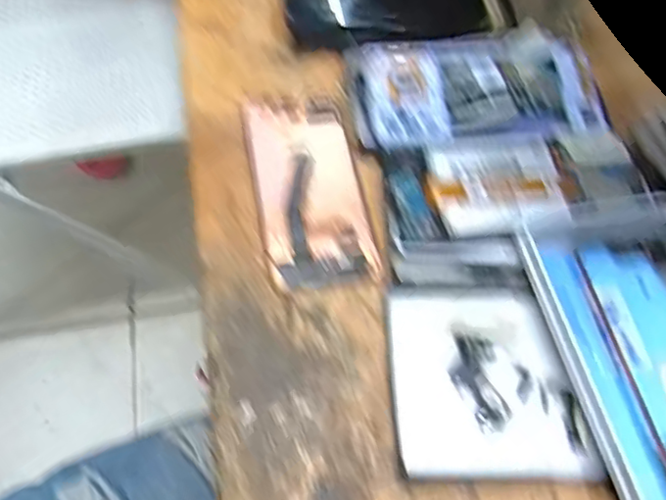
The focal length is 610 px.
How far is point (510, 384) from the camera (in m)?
0.312
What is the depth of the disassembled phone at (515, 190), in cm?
36.5
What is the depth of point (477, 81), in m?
0.399
